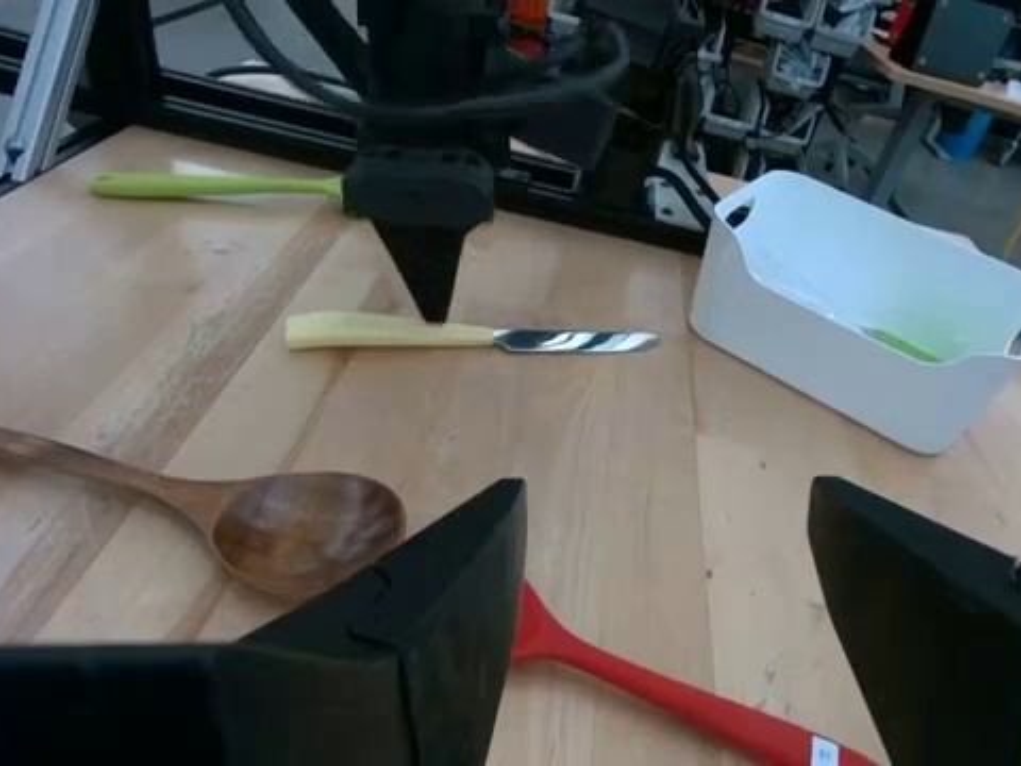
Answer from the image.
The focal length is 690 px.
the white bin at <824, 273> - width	0.180 m
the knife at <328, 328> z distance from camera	0.362 m
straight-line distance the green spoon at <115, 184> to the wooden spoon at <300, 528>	0.307 m
